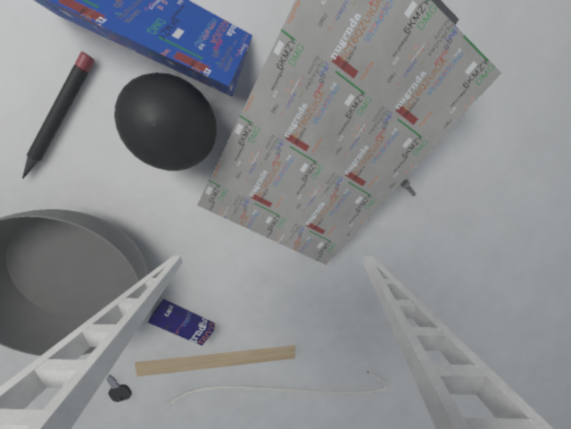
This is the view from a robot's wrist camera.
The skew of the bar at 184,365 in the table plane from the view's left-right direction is 2°.
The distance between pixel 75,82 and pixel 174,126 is 4.3 in.
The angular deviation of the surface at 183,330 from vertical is 90°.
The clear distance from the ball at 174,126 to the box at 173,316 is 6.0 in.
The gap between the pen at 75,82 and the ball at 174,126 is 1.8 in.
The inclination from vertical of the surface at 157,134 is 80°.
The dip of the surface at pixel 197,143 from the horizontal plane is 51°.
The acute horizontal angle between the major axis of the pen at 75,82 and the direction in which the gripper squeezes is 51°.
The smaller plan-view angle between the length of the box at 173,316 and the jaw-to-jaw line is 39°.
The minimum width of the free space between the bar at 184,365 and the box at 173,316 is 1.1 in.
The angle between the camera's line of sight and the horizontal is 69°.
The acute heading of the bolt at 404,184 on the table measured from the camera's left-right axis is 45°.
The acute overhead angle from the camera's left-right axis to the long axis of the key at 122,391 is 79°.
